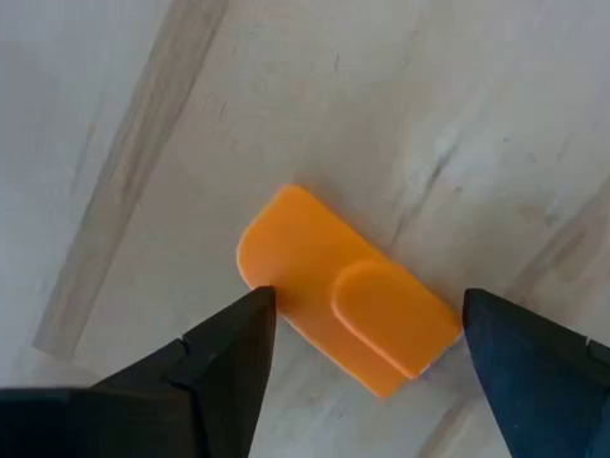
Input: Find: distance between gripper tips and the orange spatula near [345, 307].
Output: 0.8 cm.
